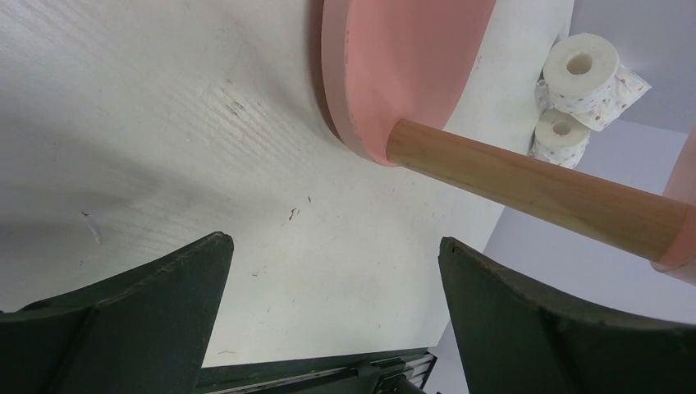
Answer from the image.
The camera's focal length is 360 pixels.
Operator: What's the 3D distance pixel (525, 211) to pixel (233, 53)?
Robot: 168mm
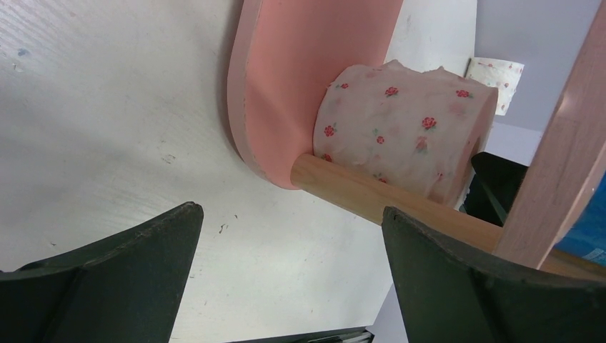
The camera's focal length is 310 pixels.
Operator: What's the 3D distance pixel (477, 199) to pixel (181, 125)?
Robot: 281mm
